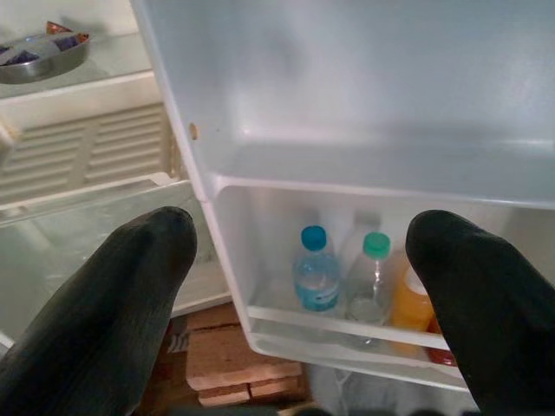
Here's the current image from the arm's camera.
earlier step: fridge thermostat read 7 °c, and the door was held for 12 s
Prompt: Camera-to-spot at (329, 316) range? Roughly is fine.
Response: about 18in

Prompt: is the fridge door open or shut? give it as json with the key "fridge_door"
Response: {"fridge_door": "open"}

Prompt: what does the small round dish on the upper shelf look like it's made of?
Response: it looks like shiny metal.

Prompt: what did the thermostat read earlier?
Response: 7 °c

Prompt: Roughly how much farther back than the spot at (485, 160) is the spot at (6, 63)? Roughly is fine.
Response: about 6in

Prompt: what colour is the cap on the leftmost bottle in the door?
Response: it's blue.

